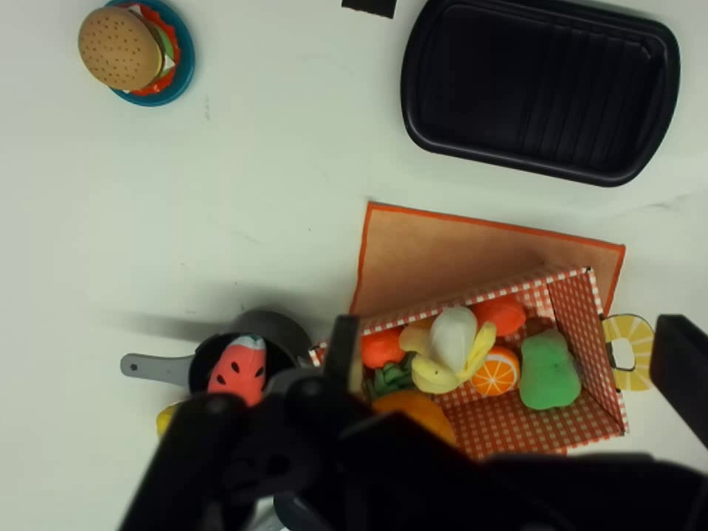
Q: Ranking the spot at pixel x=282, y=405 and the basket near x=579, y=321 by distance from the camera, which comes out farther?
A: The basket near x=579, y=321.
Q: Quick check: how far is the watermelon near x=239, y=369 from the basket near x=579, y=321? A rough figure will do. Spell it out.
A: Thirty-three centimetres.
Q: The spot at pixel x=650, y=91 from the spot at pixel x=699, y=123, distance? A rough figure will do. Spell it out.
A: Seven centimetres.
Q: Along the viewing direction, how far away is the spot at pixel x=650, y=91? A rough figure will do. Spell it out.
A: Fifty centimetres.
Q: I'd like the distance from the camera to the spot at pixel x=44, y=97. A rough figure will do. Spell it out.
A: Fifty-six centimetres.
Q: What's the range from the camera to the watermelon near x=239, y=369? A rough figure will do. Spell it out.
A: Fifty-two centimetres.
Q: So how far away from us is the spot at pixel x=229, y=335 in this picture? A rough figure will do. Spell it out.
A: Fifty-three centimetres.
